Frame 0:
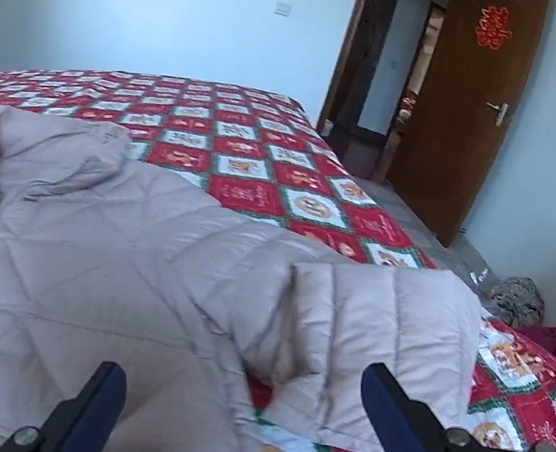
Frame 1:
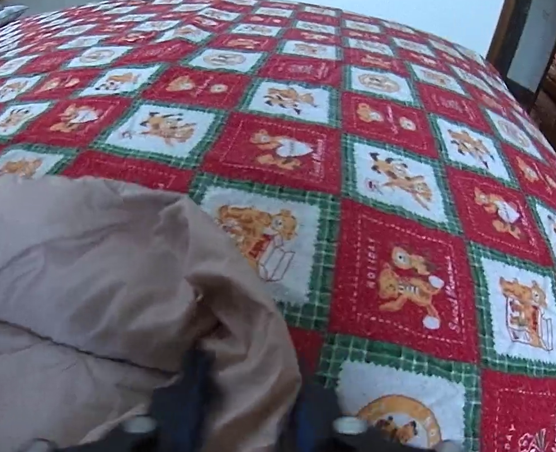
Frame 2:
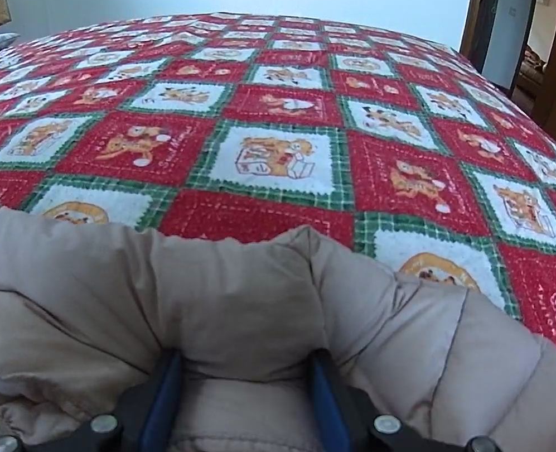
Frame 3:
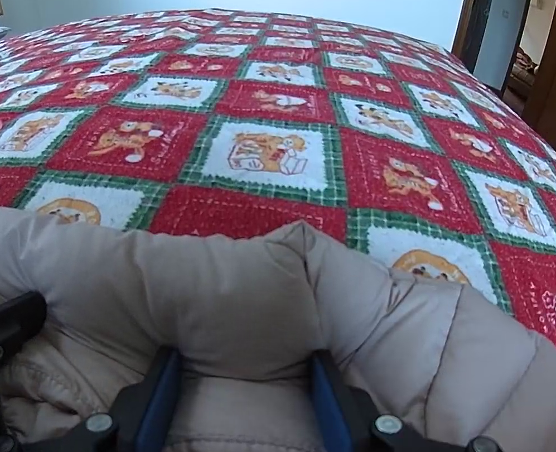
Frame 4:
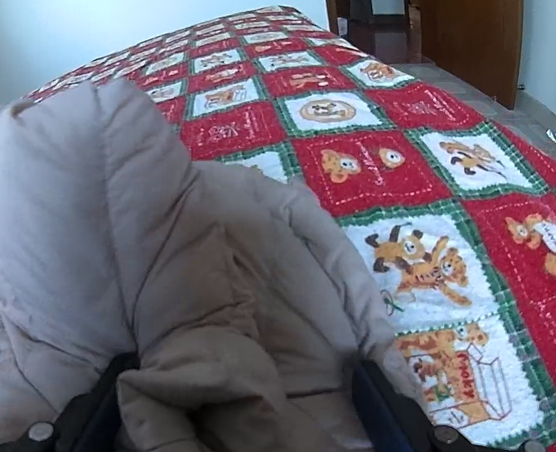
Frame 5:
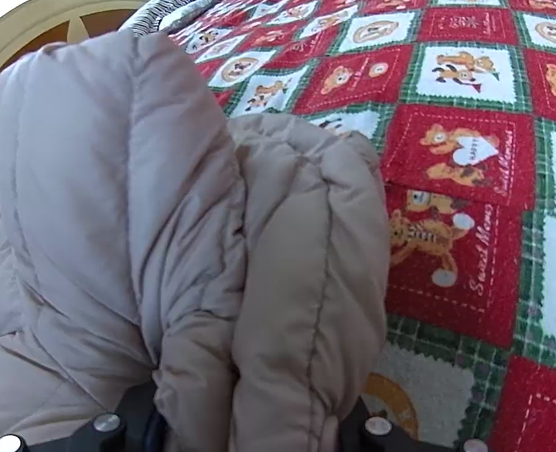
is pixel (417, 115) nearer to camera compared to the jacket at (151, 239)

no

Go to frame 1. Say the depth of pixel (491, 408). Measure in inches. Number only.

5.4

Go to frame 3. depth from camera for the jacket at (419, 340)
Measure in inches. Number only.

4.0

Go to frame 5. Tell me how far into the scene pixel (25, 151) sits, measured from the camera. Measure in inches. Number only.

3.9

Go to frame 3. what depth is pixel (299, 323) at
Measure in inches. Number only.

4.2

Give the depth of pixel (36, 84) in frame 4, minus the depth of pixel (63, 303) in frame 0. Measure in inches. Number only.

58.0

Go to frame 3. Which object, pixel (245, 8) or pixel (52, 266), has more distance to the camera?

pixel (245, 8)

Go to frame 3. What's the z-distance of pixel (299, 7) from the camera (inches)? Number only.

61.7

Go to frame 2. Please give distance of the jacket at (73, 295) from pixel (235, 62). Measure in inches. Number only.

15.0

